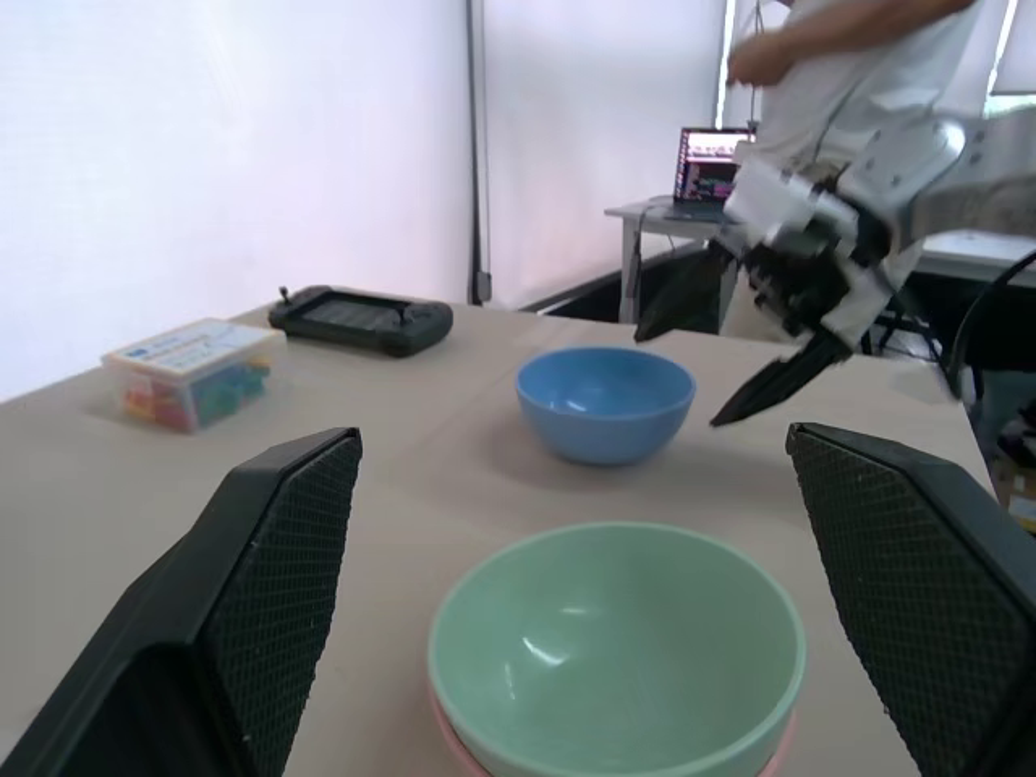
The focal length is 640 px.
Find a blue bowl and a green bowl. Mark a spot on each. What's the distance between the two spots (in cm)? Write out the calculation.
Blue bowl: pixel (604, 402), depth ~ 52.3 cm
Green bowl: pixel (617, 649), depth ~ 29.2 cm
Gap in the image plane ~ 11.2 cm
Depth gap = 52.3 - 29.2 = 23.1 cm
Total distance = sqrt(gap in the image plane**2 + depth gap**2) = sqrt(11.2**2 + 23.1**2) = 25.7 cm
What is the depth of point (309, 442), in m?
0.092
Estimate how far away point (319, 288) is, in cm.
78.0
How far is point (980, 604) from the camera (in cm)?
6.1
